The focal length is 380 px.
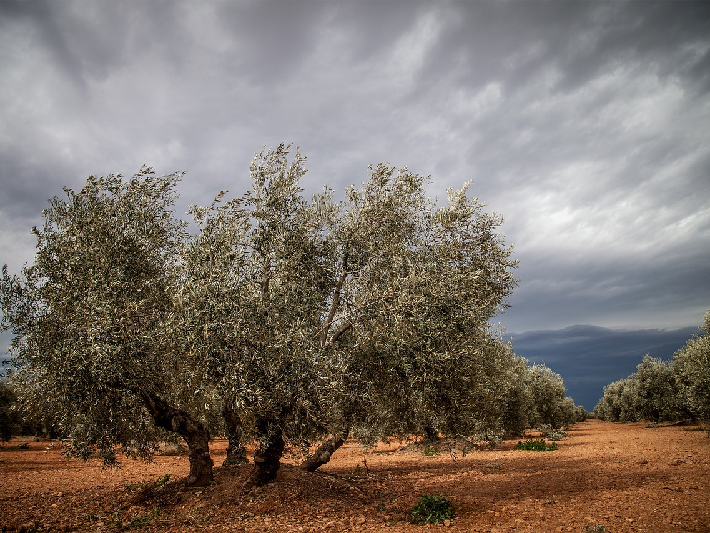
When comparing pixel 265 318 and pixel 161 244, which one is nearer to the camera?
pixel 265 318

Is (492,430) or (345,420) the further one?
(492,430)

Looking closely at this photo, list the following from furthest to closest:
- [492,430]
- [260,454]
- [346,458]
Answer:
[346,458], [492,430], [260,454]

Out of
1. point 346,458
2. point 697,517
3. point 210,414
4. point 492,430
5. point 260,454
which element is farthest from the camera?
point 346,458

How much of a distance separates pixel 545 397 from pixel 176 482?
43.4m

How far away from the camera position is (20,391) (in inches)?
452

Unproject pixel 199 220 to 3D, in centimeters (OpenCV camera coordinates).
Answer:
(-559, -164, 1354)

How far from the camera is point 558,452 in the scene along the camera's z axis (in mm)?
26775

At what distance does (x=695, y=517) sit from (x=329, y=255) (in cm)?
1286

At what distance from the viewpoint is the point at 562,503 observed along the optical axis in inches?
465

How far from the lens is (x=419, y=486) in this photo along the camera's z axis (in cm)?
1632

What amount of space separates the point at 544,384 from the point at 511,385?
54.7 ft

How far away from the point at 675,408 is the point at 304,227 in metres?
55.8

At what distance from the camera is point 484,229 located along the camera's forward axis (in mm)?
15686

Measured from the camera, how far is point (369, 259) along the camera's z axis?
1431cm

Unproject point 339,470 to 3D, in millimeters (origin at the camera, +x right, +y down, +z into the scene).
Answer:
(-891, 11702, 21604)

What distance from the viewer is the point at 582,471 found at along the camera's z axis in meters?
17.6

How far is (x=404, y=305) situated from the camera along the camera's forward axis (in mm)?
11561

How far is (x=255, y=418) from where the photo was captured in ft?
36.5

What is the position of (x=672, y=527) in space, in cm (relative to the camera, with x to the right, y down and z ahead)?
(757, 620, 901)

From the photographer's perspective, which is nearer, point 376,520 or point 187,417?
point 376,520

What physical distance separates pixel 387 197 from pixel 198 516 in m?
12.7

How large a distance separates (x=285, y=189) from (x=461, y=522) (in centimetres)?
1213
